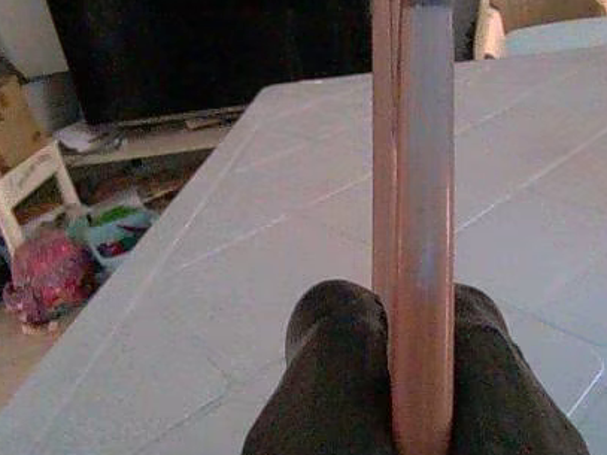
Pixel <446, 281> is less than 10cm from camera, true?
Yes

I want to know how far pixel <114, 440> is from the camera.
Roughly 23.4cm.

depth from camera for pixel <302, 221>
40.4cm or so.

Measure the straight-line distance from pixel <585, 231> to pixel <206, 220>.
That's roughly 24.7cm.

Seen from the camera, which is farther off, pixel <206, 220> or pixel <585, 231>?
Pixel <206, 220>, by depth.

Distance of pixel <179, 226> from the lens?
Roughly 42.9cm from the viewpoint.

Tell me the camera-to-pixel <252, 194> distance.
The camera is 46.6cm from pixel <252, 194>.

